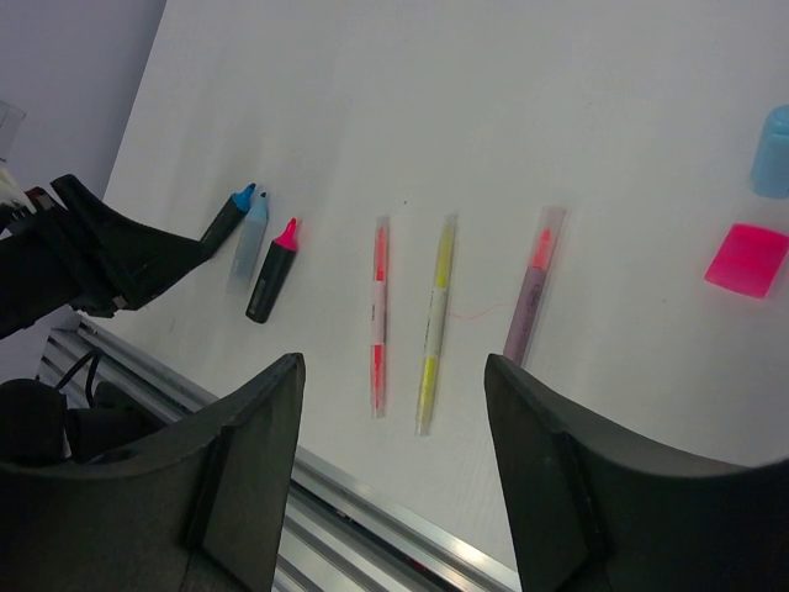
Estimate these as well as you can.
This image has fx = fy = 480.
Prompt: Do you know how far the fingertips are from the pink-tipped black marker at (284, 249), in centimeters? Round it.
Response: 30 centimeters away.

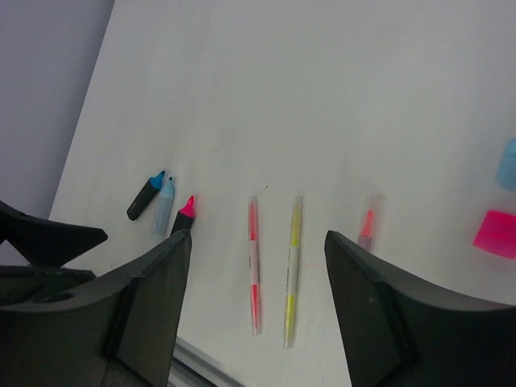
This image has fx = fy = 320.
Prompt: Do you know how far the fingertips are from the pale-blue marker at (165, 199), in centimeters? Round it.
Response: 33 centimeters away.

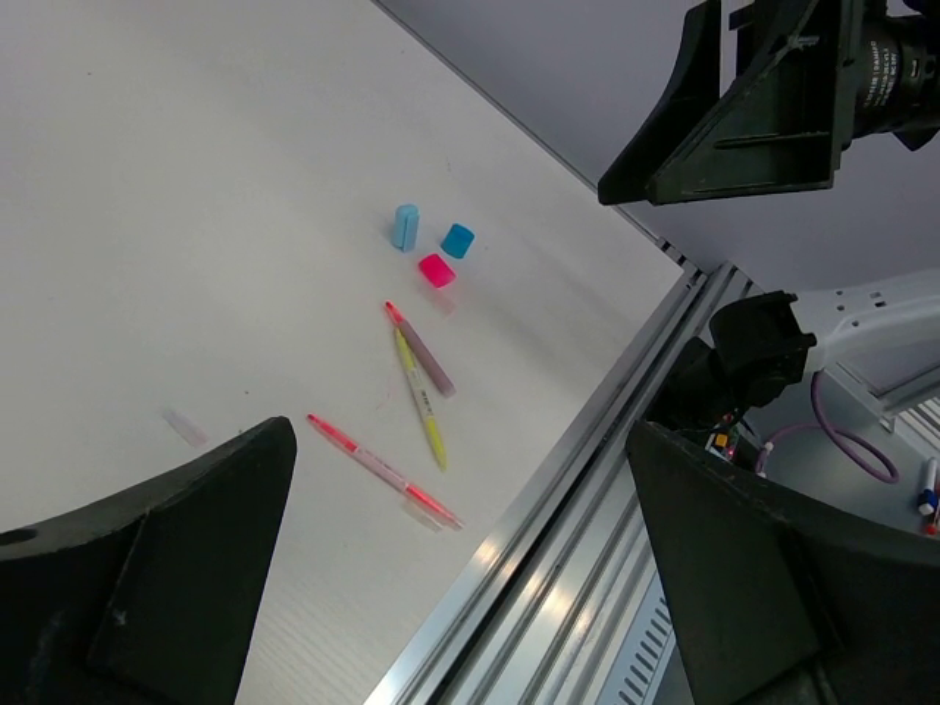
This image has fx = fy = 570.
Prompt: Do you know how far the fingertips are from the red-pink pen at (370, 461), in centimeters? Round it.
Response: 30 centimeters away.

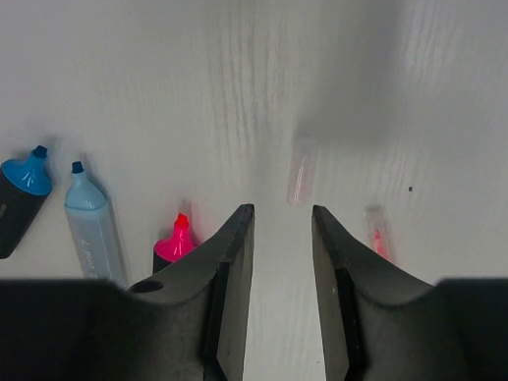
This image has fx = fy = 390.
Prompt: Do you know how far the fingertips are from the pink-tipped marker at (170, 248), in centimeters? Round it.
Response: 8 centimeters away.

